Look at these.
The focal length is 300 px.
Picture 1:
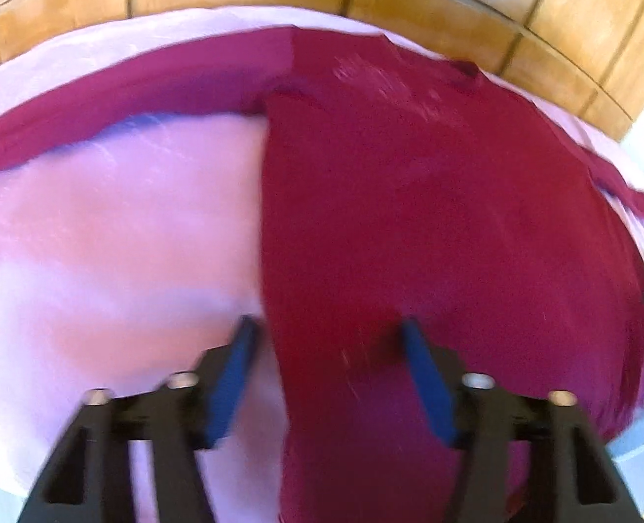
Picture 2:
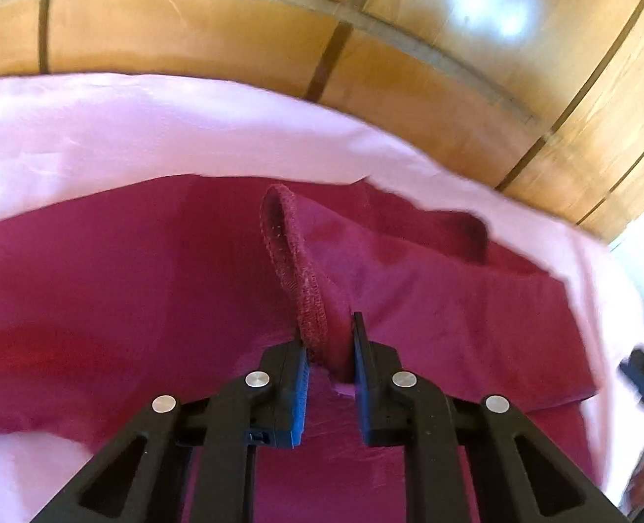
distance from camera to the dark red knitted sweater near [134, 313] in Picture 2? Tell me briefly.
The depth is 0.129m.
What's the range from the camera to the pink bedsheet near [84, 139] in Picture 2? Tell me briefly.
0.192m from the camera.
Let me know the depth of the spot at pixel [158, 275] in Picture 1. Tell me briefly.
Estimated at 0.132m.
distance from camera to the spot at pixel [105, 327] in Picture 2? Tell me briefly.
It's about 0.119m away.
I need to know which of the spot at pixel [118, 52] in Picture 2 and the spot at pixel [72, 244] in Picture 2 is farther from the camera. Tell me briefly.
The spot at pixel [118, 52] in Picture 2 is more distant.
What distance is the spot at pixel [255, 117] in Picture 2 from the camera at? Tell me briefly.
Its depth is about 0.288m.
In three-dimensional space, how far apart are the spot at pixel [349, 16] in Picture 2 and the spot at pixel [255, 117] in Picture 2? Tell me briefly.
It's about 0.161m.
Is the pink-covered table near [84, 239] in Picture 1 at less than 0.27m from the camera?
Yes.
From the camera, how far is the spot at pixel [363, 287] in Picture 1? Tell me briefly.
0.134m, roughly.
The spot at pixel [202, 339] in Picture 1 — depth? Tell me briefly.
That's 0.122m.
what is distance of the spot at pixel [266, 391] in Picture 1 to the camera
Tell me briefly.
Somewhere near 0.111m.
